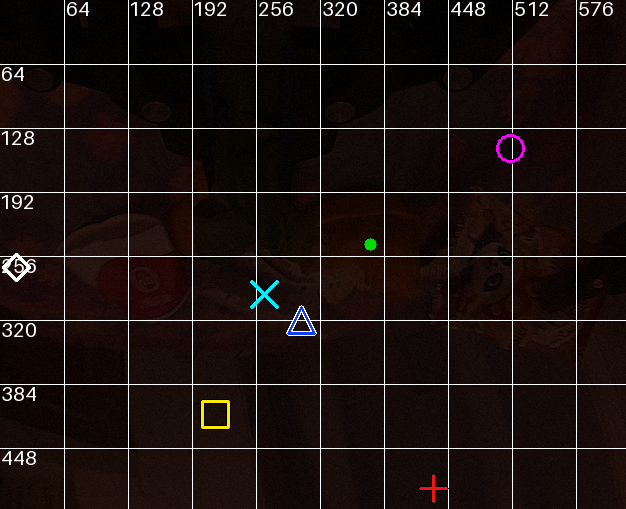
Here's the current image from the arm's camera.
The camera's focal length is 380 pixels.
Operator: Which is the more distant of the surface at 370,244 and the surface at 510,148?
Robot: the surface at 510,148
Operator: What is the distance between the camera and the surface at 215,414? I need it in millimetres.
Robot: approximately 690 millimeters
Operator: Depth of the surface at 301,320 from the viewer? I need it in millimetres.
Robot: approximately 277 millimeters
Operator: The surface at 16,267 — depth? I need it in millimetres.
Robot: approximately 227 millimeters
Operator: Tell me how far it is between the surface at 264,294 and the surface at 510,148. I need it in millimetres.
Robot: approximately 247 millimeters
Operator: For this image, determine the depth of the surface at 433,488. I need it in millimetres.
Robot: approximately 1761 millimeters
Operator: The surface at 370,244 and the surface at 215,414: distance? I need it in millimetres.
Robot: approximately 593 millimeters
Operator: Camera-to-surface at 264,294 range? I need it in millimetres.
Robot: approximately 265 millimeters
